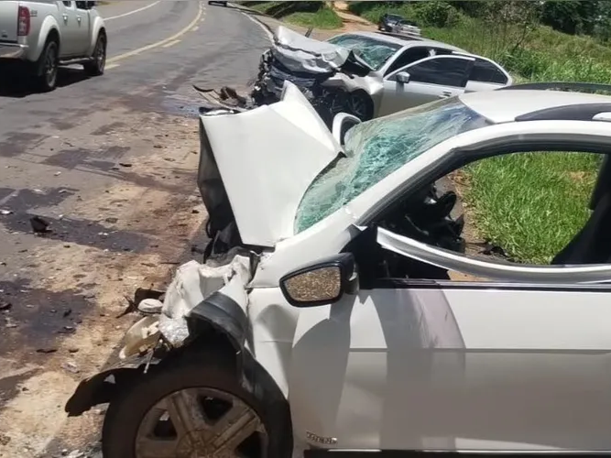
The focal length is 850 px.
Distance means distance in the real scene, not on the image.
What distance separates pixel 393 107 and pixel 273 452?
380 inches

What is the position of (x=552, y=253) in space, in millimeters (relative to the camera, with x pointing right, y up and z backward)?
(1632, -160, -5528)

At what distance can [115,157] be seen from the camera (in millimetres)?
9651

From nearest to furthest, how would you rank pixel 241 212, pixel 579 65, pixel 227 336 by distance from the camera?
pixel 227 336, pixel 241 212, pixel 579 65

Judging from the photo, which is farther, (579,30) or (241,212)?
(579,30)

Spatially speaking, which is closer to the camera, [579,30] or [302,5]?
[579,30]

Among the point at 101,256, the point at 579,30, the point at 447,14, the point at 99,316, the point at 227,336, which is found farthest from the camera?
the point at 447,14

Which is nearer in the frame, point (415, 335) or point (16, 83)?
point (415, 335)

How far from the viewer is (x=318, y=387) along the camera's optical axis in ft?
9.73

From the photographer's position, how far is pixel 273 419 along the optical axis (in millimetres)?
3042

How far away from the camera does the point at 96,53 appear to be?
15.2 meters

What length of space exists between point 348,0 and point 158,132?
6.74 meters

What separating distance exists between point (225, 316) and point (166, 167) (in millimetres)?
6873

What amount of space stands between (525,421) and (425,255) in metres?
0.69

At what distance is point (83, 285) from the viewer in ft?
18.9

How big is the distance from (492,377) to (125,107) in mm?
10713

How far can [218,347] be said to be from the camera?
10.1 feet

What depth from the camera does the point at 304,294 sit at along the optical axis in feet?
9.48

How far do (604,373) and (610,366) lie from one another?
31 mm

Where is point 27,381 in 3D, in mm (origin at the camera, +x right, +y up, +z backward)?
(-1418, -780, -4385)

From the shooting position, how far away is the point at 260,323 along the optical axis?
119 inches

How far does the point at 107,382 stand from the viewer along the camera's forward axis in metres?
3.20

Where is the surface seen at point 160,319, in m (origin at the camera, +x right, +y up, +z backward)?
(-0.54, -0.34, -3.19)
